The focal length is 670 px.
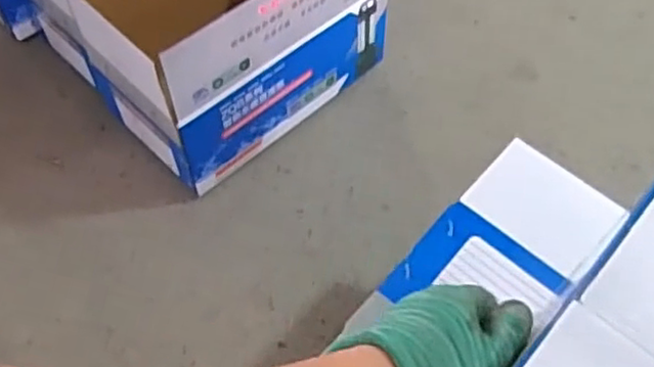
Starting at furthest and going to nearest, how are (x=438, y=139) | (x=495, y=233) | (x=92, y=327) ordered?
1. (x=438, y=139)
2. (x=92, y=327)
3. (x=495, y=233)

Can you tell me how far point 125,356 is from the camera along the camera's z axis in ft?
2.791

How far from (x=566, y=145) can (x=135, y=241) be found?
0.646 meters

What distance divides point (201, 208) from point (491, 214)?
43.6 cm

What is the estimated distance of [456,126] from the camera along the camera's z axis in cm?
103.1

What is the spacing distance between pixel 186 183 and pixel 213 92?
176 mm

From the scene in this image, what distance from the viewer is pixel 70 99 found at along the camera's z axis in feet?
3.286

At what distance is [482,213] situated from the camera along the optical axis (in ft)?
2.261

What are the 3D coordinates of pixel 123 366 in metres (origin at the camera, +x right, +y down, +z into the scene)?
(-0.257, 0.230, 0.844)

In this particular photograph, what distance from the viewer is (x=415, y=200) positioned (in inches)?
37.96

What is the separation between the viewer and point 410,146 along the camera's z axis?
3.323ft

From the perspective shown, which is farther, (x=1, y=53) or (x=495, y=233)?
(x=1, y=53)

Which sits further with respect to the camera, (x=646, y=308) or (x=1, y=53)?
(x=1, y=53)

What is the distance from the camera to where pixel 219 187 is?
968mm

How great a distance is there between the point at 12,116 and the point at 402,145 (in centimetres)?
60.4

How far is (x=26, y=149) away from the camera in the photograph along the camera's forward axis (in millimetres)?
976

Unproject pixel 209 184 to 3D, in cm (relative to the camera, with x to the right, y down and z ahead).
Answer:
(-16.7, 0.1, 93.7)

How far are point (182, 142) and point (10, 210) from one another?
0.286 meters

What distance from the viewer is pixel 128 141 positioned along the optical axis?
38.82 inches

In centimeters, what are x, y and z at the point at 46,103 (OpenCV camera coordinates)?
(-43.7, -12.4, 100.7)

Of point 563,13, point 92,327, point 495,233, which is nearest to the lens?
point 495,233

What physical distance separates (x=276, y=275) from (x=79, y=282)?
0.864ft

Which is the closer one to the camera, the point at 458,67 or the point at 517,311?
the point at 517,311
